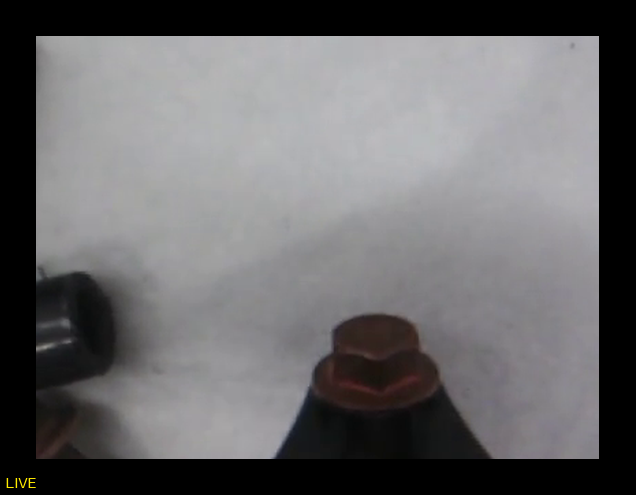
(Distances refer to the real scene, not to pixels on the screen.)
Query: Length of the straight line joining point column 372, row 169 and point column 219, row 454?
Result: Estimated: 6.2 centimetres.
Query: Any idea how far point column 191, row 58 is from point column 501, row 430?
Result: Around 9.1 centimetres.
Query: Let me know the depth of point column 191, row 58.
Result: That's 10.8 centimetres.
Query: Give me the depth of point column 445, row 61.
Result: I'd say 11.0 centimetres.
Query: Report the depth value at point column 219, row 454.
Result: I'd estimate 13.2 centimetres.
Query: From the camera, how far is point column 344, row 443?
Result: Somewhere near 9.5 centimetres.
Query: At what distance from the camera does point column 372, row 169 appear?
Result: It's about 11.6 centimetres away.
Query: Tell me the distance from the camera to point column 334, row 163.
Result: That's 11.5 centimetres.
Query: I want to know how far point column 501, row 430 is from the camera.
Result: It's roughly 13.3 centimetres from the lens.
